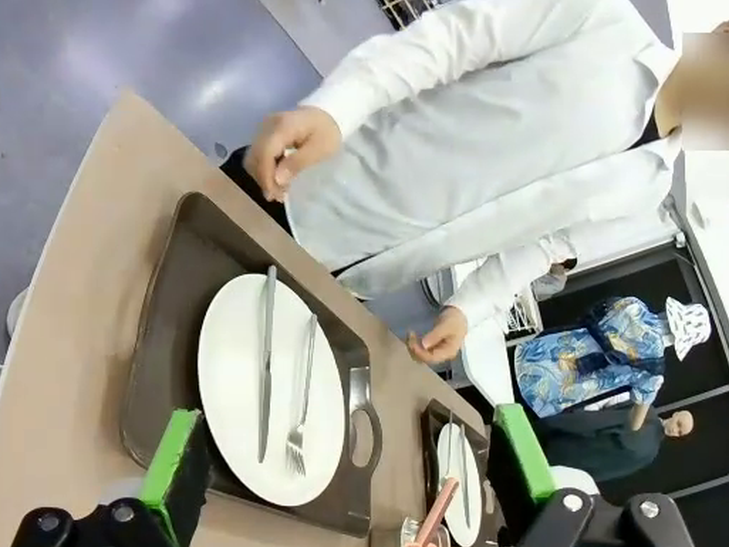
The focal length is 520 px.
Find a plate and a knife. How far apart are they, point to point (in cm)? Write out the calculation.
Plate: at (233, 323), depth ≈ 51.8 cm
Knife: at (272, 273), depth ≈ 58.5 cm
Offset across the image ≈ 6.0 cm
Depth offset = 58.5 − 51.8 = 6.7 cm
Straight-line distance = √(offset across the image² + depth offset²) = √(6.0² + 6.7²) = 9.0 cm
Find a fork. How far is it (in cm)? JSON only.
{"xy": [296, 436], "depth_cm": 56.1}
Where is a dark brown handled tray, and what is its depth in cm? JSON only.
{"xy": [208, 249], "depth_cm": 54.2}
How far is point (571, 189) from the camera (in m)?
0.68
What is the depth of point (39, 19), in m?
1.31
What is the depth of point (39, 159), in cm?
123.4
